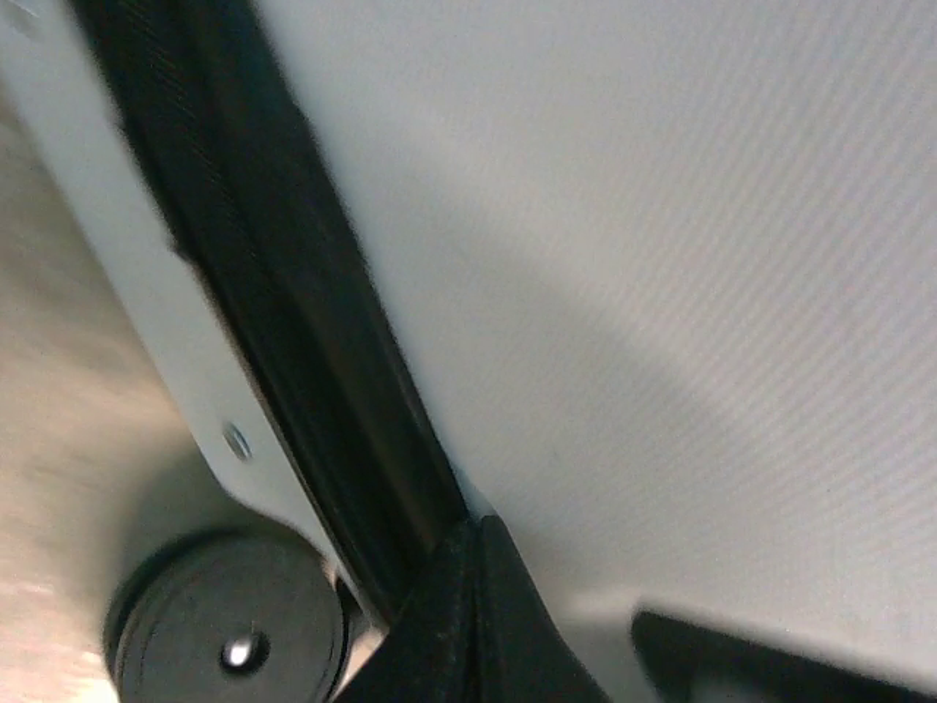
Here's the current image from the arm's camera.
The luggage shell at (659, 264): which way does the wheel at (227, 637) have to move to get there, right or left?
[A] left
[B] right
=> B
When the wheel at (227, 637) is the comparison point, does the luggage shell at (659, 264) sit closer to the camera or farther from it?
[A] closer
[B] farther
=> A
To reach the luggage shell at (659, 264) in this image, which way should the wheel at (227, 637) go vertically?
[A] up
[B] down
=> A
